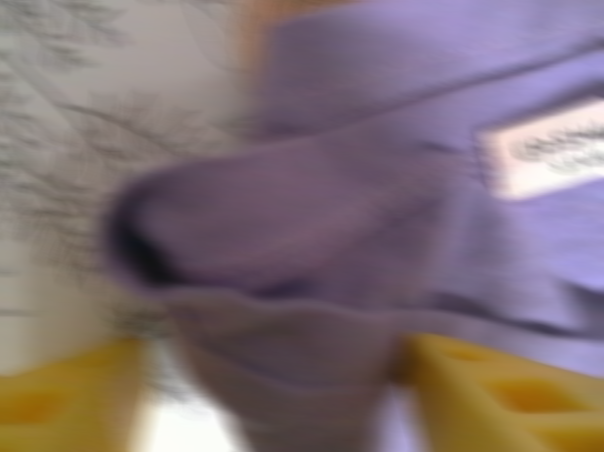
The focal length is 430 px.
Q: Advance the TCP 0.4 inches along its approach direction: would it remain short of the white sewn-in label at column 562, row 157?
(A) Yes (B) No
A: A
